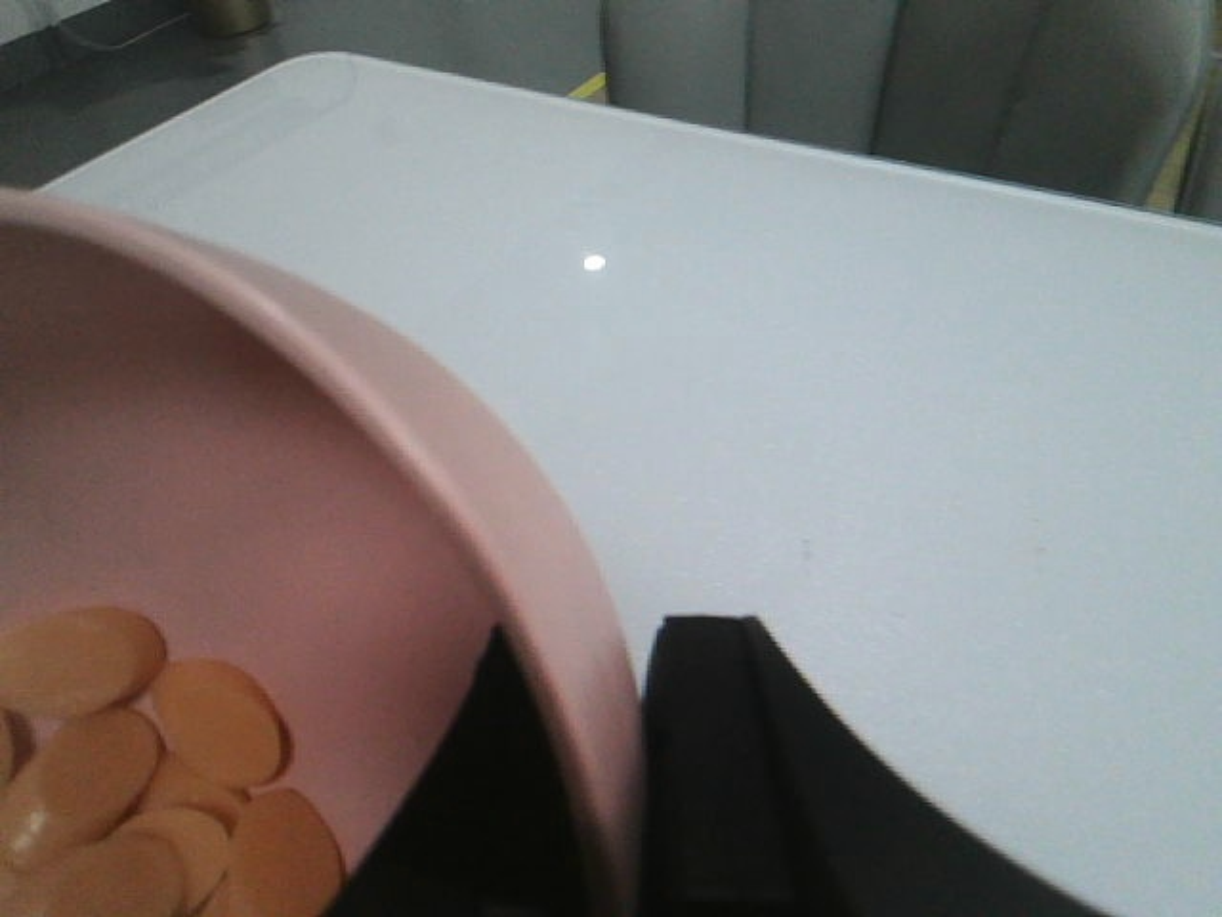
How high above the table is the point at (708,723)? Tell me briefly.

It's 209 mm up.

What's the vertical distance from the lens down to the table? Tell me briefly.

It's 299 mm up.

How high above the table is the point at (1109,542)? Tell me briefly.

It's 0 mm up.

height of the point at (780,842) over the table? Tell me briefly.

Its height is 218 mm.

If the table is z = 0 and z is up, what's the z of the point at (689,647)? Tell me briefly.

It's 201 mm up.

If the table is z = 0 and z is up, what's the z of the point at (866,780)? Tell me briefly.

Its height is 218 mm.

